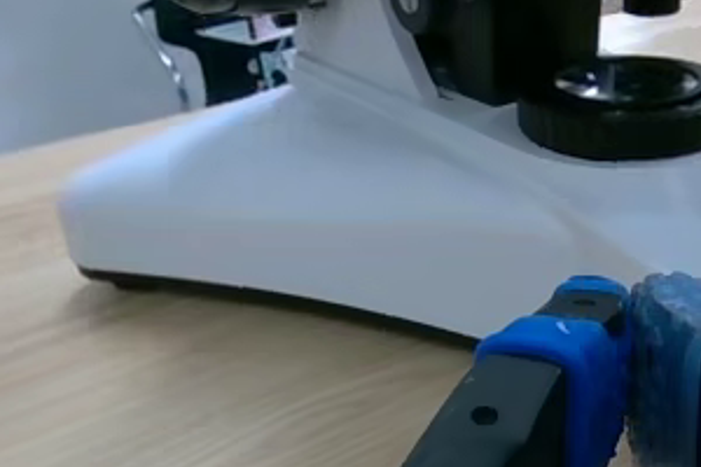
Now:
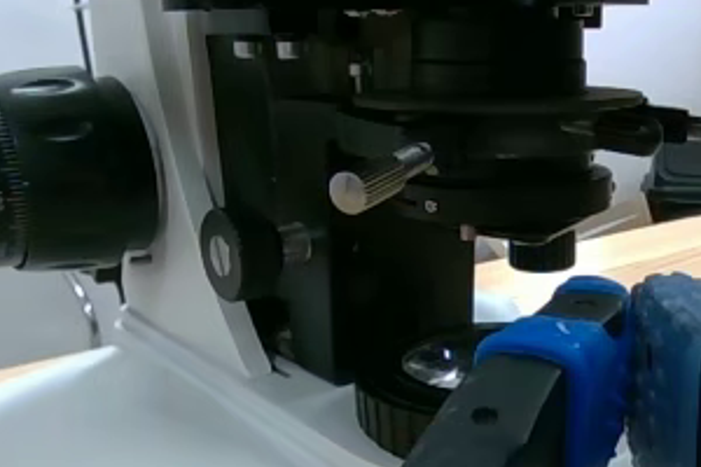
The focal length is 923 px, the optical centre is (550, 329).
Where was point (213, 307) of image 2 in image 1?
[389, 43]
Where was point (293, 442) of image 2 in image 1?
[469, 147]
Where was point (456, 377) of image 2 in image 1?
[600, 92]
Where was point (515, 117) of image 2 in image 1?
out of view
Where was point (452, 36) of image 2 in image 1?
out of view
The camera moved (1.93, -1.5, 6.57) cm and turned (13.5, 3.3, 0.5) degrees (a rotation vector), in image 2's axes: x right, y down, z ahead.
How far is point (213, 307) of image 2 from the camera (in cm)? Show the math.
Same point in image 1: (389, 43)
Lens distortion: small
With the camera's turn undone = (389, 43) rotated by (-13.5, -3.3, -0.5) degrees = (340, 269)
Disparity in x = 340 - 213 = 127 px
Pixels from centre = 340 - 550 = -210 px
Depth = (focal length * move right - pixels from centre * move ahead) / disparity = (923 * 1.93 - (-210) * 6.57) / 127 = (1781.39 - (-1379.7)) / 127 = 3161.09 / 127 = 24.9 cm
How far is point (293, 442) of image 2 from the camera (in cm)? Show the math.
Same point in image 1: (469, 147)
Lens distortion: small
With the camera's turn undone = (469, 147) rotated by (-13.5, -3.3, -0.5) degrees = (416, 367)
Disparity in x = 416 - 293 = 123 px
Pixels from centre = 416 - 550 = -134 px
Depth = (focal length * move right - pixels from centre * move ahead) / disparity = (923 * 1.93 - (-134) * 6.57) / 123 = (1781.39 - (-880.38)) / 123 = 2661.77 / 123 = 21.6 cm
